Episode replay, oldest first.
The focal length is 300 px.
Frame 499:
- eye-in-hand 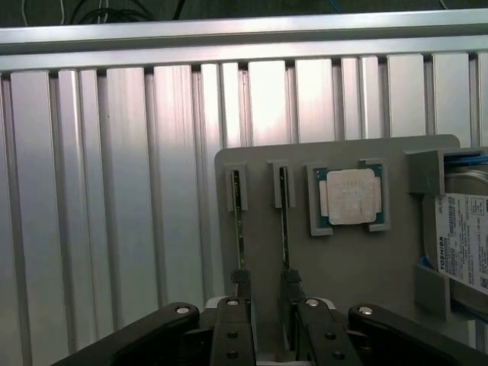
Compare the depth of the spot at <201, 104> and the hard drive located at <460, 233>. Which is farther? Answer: spot at <201, 104>
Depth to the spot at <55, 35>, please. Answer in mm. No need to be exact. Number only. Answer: 249
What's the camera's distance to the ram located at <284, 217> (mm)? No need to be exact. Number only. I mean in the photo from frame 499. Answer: 230
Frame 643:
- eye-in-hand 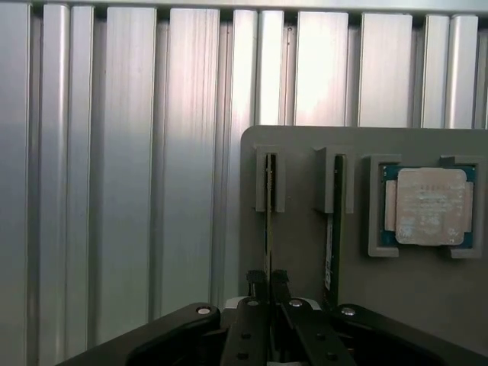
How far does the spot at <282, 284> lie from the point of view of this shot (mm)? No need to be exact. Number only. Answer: 131
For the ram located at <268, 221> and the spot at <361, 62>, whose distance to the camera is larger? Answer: spot at <361, 62>
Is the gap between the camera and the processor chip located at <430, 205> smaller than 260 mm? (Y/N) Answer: Y
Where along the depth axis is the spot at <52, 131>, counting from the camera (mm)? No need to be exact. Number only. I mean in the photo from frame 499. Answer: 254
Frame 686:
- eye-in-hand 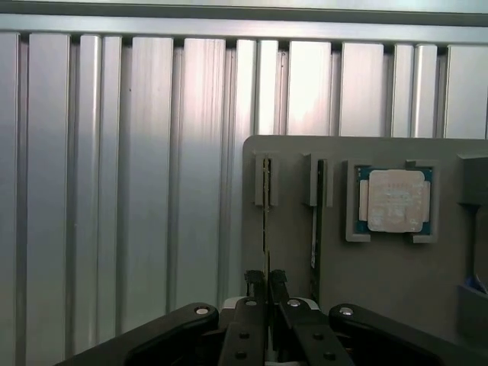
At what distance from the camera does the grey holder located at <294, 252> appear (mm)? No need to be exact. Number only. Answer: 220
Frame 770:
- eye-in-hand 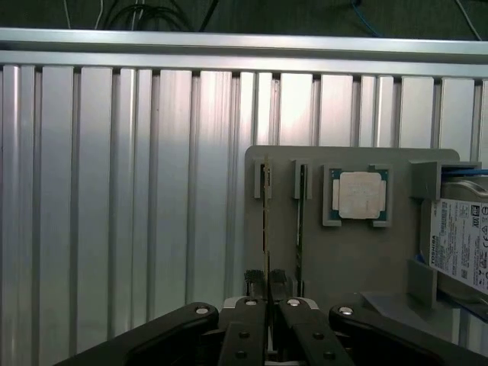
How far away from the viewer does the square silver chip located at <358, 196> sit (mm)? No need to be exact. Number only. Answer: 276
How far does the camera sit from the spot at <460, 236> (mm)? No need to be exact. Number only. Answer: 229
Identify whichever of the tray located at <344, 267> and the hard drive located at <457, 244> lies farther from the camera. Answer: tray
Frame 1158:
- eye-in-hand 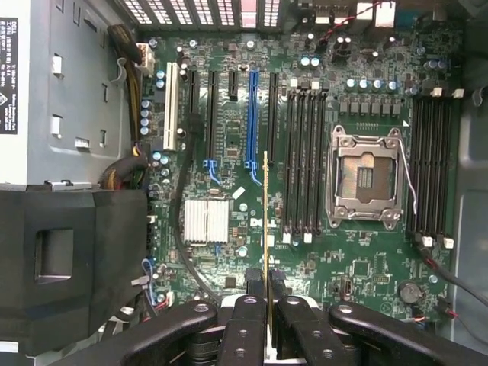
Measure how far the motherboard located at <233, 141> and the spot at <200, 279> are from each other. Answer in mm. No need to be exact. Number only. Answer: 144
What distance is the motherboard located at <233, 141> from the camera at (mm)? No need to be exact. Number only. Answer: 308
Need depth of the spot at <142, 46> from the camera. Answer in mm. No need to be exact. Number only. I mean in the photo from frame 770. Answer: 297
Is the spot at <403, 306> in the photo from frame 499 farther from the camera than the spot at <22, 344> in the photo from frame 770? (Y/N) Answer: N
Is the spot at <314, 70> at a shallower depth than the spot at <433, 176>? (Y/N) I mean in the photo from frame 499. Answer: N
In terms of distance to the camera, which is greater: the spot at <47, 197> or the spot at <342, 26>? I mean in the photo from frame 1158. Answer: spot at <342, 26>
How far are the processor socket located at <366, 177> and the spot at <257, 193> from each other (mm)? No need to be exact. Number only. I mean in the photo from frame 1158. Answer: 111
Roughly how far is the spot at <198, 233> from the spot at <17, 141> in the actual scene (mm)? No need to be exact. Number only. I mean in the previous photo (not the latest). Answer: 208
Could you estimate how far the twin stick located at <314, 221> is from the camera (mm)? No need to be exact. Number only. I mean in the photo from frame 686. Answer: 215
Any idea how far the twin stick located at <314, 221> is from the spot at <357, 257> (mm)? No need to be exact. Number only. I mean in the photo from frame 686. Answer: 43
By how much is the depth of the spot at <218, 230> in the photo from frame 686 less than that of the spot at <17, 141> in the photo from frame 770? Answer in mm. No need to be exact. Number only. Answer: 74
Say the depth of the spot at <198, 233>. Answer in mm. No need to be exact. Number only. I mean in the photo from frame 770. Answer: 301
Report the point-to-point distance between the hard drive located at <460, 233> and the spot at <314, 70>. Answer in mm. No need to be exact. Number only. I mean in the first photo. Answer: 166
